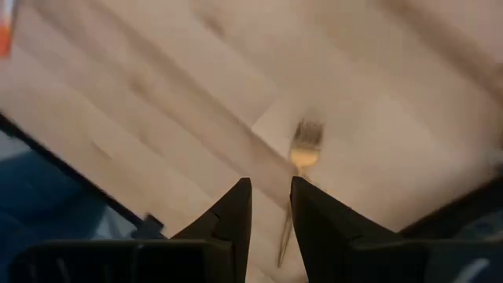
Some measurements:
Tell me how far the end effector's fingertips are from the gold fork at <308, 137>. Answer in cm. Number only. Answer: 11
